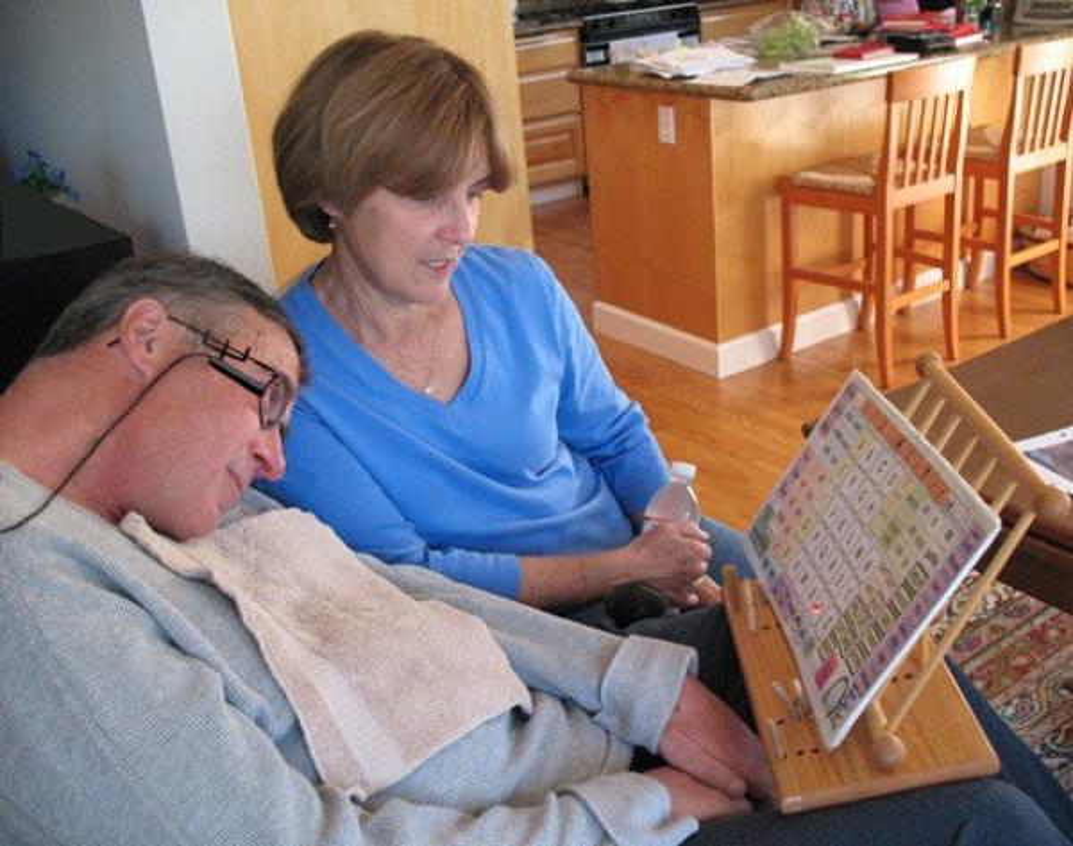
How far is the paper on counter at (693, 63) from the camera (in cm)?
348.0
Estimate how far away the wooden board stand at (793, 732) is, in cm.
99.8
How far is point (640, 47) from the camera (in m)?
5.641
